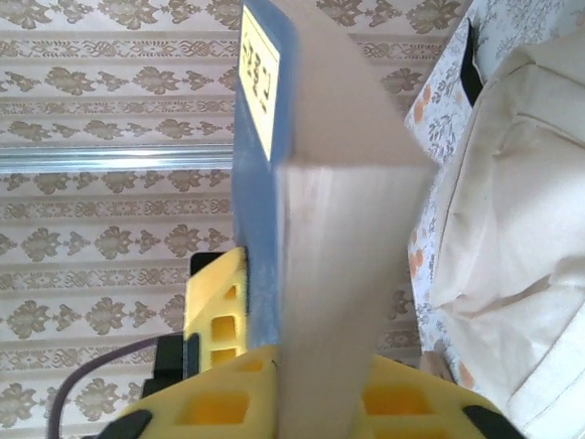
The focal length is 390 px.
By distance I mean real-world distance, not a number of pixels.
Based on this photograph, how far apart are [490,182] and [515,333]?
12.4 centimetres

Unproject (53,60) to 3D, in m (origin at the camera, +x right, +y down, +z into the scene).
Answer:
(-0.354, -0.235, 0.581)

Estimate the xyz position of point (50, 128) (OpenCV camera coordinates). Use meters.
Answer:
(-0.454, -0.171, 0.739)

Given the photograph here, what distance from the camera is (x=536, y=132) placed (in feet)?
0.949

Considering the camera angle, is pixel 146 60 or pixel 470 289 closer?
pixel 470 289

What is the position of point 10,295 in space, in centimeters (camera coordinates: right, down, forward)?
(-52.4, 14.1, 73.6)

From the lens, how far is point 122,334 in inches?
28.53

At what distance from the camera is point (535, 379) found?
275 mm

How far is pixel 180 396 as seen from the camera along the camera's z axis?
0.068 meters

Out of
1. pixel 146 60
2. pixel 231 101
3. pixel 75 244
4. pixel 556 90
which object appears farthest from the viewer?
pixel 75 244

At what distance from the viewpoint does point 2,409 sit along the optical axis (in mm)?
676

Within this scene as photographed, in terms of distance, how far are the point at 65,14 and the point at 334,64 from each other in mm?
588

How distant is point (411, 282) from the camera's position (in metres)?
0.705

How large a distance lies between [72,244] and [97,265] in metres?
0.067

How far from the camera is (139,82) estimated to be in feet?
2.083

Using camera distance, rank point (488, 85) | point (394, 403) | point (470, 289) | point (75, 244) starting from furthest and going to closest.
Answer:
point (75, 244) > point (470, 289) > point (488, 85) > point (394, 403)

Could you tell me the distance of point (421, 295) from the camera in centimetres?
66.3

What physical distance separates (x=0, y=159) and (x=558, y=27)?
3.097ft

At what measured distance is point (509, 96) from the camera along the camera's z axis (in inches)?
12.02

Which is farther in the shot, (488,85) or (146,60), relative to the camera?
(146,60)

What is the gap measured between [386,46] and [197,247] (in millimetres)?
499

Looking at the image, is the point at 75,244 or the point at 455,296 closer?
the point at 455,296

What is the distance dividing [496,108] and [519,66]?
3.4cm
